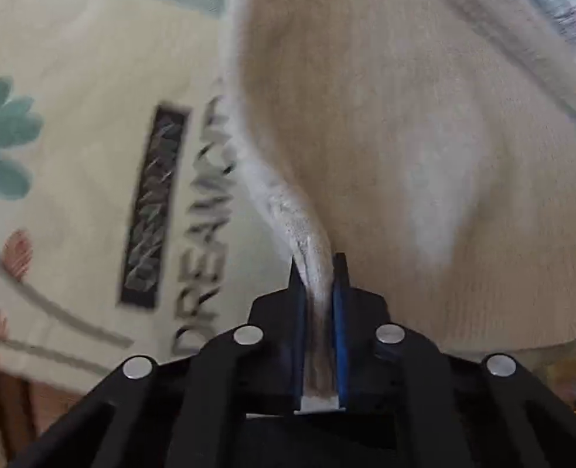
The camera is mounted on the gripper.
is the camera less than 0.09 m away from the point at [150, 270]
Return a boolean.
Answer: False
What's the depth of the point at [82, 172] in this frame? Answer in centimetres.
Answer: Looks like 13.3 cm.
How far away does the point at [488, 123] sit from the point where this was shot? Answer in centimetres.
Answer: Estimated at 24.7 cm.
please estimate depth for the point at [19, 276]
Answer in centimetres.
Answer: Depth: 11.6 cm.
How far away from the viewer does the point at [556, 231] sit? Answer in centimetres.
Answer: 28.4 cm, roughly.
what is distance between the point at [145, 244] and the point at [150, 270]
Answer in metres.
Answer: Just about 0.010 m.
